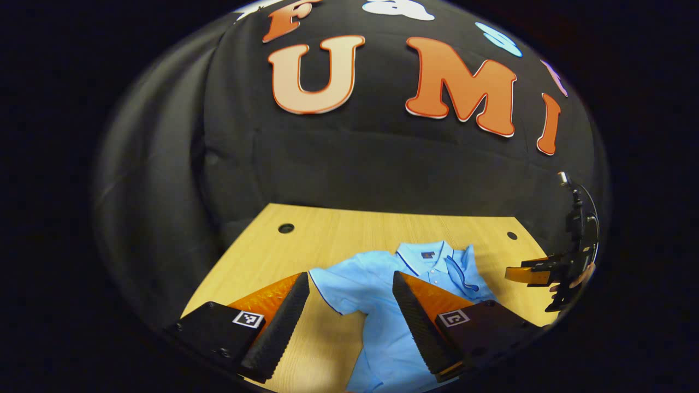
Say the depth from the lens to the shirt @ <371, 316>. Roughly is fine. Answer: 26 centimeters
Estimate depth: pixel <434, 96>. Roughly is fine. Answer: 32 centimeters
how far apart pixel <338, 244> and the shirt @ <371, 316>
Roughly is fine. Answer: 25 centimeters
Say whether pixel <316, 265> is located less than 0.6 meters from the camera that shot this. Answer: yes
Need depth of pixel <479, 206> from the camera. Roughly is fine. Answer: 53 centimeters
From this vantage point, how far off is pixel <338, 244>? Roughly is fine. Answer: 47 centimeters
